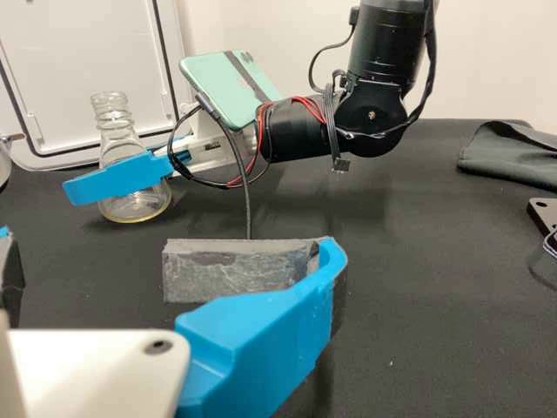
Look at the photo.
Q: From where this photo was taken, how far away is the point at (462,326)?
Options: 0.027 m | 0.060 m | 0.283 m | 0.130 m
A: 0.283 m
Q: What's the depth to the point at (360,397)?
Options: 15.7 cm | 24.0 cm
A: 24.0 cm
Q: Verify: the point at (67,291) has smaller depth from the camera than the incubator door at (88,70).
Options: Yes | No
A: Yes
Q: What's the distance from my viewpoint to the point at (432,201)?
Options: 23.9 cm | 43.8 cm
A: 43.8 cm
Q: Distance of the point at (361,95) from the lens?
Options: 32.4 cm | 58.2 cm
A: 32.4 cm
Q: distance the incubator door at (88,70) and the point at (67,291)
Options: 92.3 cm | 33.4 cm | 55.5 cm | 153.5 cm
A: 33.4 cm
